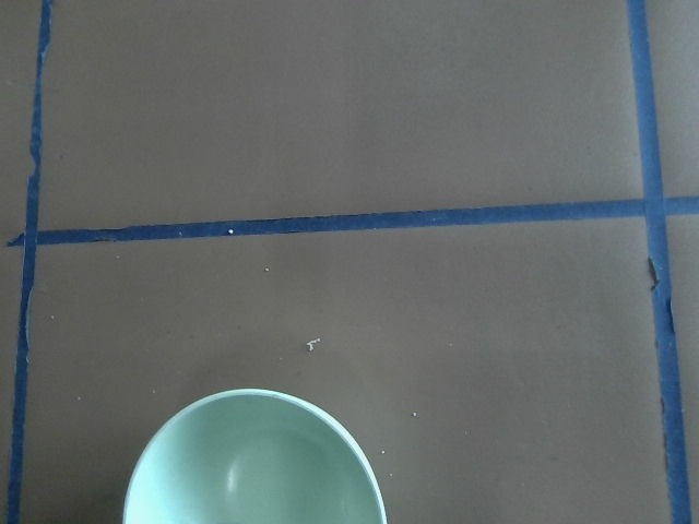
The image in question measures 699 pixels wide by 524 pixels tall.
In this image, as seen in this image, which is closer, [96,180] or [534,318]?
[534,318]

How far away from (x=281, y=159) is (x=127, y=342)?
0.516ft

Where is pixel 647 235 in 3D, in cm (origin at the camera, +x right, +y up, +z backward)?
(16.7, 1.4, -28.5)

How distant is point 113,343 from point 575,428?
0.29m

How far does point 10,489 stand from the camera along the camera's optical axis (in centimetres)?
33.6

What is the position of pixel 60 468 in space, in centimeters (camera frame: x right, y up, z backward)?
(-19.2, -13.8, -33.2)

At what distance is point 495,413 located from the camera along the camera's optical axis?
0.29 m

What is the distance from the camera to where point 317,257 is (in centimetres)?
31.7

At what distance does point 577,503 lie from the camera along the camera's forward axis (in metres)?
0.28

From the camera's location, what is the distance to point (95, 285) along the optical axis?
341 millimetres

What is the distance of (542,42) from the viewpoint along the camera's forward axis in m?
0.30

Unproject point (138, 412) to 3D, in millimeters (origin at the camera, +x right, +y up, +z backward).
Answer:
(-138, -98, -327)

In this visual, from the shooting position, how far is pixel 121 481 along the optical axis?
1.065 ft

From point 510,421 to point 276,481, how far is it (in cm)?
14.1

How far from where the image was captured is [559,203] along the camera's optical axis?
0.29m

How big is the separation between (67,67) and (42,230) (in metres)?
0.12

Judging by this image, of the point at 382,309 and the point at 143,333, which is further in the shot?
the point at 143,333

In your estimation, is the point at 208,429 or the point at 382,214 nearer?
the point at 208,429

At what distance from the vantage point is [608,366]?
0.28 metres

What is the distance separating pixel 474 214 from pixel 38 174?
302 millimetres

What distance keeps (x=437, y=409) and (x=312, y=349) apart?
0.08 metres

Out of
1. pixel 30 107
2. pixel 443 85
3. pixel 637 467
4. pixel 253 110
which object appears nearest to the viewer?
pixel 637 467

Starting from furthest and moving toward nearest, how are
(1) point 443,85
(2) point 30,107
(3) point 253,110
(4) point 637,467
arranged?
(2) point 30,107 → (3) point 253,110 → (1) point 443,85 → (4) point 637,467
